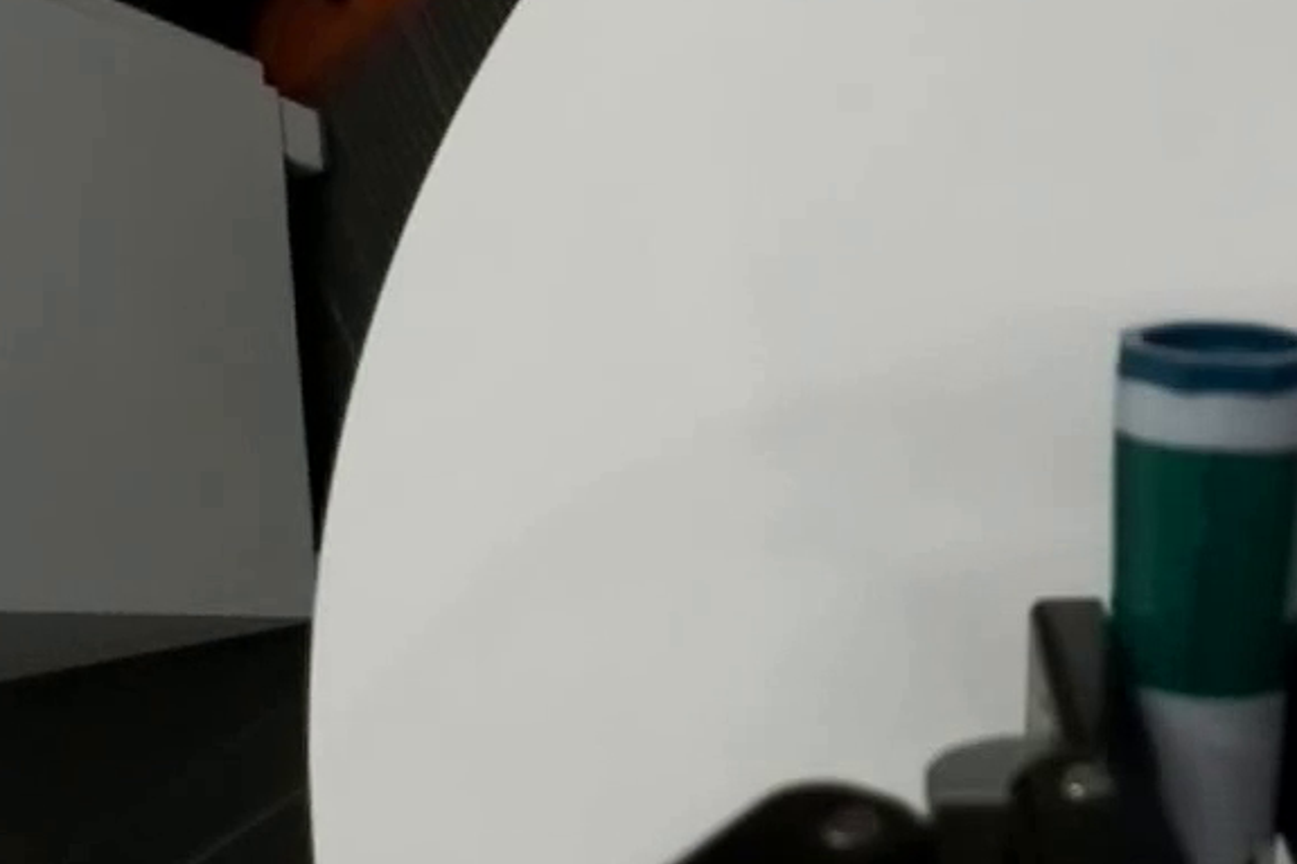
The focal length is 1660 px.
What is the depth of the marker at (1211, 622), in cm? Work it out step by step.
True span ≈ 1.6 cm
Endpoints: (1113, 612), (1288, 631)
Span in the image = sqrt((1288 - 1113)^2 + (631 - 612)^2) = 176 px
Distance = focal length * true span / span in the image = 1660 * 1.6 / 176 = 15.1 cm
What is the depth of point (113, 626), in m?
1.17
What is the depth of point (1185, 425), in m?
0.15
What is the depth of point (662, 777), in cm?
42.5
